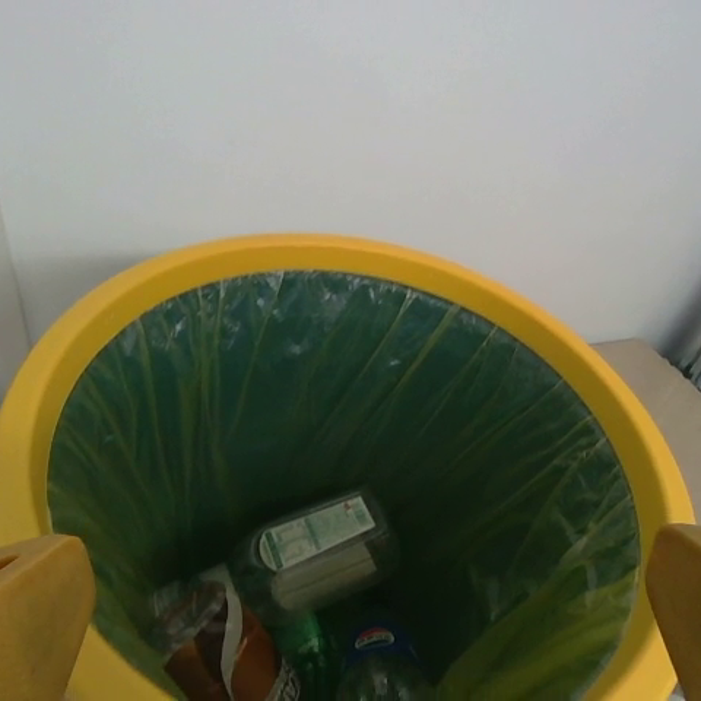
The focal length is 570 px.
Prompt: Nudging the round yellow-rimmed bin at column 638, row 672 so it sits nearer the image's vertical centre line means moving it which way, right or left?
Response: left

Prompt: Which side of the photo is the round yellow-rimmed bin at column 638, row 672 on, left or right?
Response: right

